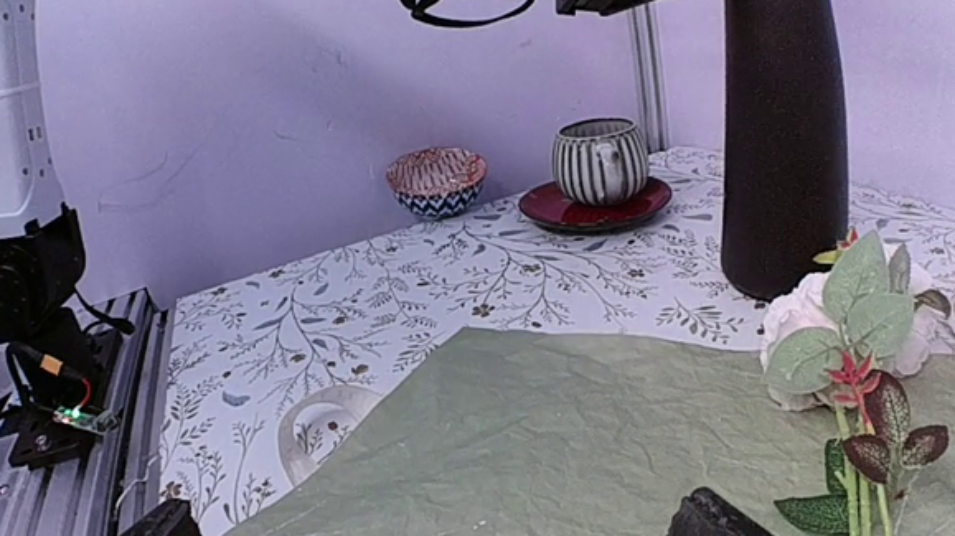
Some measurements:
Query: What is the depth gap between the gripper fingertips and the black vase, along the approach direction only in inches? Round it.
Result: 10
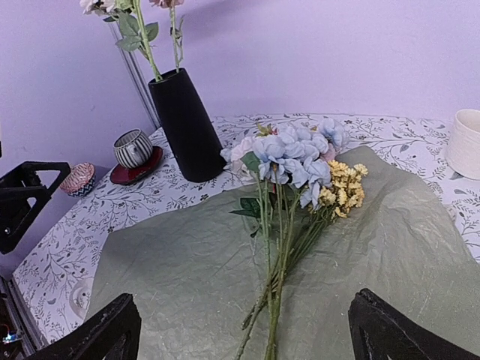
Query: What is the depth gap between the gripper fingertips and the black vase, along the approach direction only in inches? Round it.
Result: 15
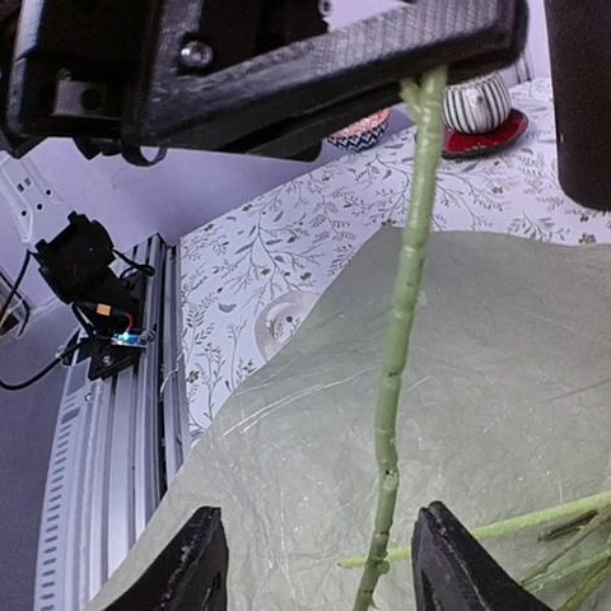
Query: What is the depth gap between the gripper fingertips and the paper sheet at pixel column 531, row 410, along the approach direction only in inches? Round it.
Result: 5
